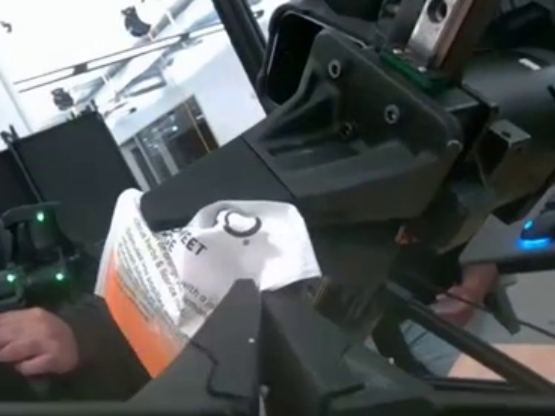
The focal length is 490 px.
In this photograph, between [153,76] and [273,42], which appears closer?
[273,42]

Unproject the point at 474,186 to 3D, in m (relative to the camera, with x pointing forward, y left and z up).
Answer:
(0.155, -0.058, 0.006)

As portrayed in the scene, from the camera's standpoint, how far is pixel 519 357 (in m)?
0.80

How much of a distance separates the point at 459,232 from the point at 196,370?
11.5cm

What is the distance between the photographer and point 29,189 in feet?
7.06

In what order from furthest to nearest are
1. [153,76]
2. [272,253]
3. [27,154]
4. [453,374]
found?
[153,76]
[27,154]
[453,374]
[272,253]

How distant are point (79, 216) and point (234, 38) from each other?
186.2 centimetres

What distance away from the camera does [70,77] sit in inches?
150.40

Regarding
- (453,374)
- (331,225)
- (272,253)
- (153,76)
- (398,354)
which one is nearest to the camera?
(272,253)

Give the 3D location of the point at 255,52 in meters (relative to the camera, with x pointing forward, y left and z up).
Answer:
(0.658, 0.031, 0.208)

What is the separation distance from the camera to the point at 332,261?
0.484 feet

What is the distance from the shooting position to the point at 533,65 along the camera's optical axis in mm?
172

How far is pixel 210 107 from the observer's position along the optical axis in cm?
452.2

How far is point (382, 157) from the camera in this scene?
0.14 metres

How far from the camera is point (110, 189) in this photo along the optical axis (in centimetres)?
240.1

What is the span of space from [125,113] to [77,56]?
665mm

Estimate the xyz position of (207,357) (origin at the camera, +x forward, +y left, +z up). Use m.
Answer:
(0.067, 0.010, -0.021)

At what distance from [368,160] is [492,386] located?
714 millimetres

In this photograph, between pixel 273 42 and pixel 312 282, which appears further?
pixel 273 42

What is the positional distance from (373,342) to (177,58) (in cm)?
416.9

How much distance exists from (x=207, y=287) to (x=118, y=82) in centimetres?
447.8

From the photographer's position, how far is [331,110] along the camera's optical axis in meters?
0.15

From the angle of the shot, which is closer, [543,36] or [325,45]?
[325,45]
